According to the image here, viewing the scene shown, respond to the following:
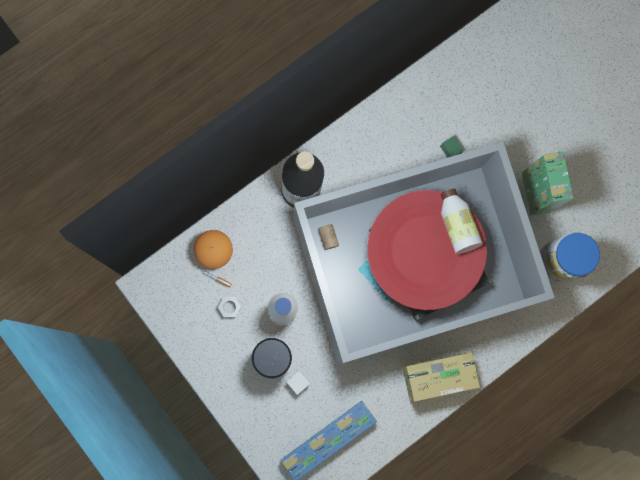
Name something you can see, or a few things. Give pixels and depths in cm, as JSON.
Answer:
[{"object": "box", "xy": [547, 183], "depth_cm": 197.6}, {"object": "cylinder", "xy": [328, 237], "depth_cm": 208.0}]

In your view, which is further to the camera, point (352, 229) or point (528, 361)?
point (528, 361)

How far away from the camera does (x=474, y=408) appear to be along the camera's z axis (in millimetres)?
2982

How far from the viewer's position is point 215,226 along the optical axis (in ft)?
6.91

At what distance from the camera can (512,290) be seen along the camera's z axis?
6.929 ft

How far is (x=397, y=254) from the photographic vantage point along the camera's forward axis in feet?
6.62

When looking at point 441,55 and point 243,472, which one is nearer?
point 441,55

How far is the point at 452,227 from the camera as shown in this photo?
196.6 cm

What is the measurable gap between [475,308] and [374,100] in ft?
1.50

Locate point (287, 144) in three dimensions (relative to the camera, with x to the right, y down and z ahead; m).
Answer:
(-0.076, -0.222, 2.506)

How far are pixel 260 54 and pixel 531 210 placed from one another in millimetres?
1221

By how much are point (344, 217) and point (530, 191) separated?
36.6 cm

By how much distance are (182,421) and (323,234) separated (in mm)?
1070

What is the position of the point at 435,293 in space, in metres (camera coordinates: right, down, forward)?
(0.215, 0.100, 2.008)

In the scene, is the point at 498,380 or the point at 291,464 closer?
the point at 291,464

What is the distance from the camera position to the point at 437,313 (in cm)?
210.0

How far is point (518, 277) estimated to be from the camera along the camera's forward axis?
2.10 metres

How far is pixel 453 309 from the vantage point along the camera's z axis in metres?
2.10
